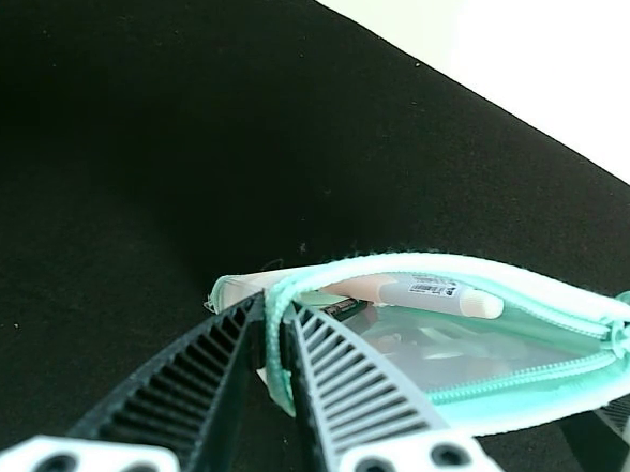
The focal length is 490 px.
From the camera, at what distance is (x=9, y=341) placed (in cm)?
22.5

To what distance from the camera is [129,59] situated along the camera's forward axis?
23.8 centimetres

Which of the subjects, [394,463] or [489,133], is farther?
[489,133]

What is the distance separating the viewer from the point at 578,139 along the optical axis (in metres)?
0.298

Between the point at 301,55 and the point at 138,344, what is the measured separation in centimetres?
17.0

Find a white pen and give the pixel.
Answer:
(432,291)

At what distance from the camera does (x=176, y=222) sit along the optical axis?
243 millimetres

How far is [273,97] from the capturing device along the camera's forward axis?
25.5 cm

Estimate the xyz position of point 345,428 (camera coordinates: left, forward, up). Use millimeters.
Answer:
(-5, 86, -34)

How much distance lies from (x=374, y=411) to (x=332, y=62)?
0.701 ft

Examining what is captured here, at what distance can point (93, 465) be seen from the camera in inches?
2.72

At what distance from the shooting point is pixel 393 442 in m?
0.077

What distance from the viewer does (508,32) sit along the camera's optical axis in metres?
0.287

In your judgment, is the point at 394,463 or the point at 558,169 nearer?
the point at 394,463

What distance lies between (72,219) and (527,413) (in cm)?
20.7

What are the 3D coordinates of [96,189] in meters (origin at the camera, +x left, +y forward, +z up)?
(0.106, 0.234, 0.022)

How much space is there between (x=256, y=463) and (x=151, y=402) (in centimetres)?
18.5

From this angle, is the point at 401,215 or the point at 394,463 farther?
the point at 401,215
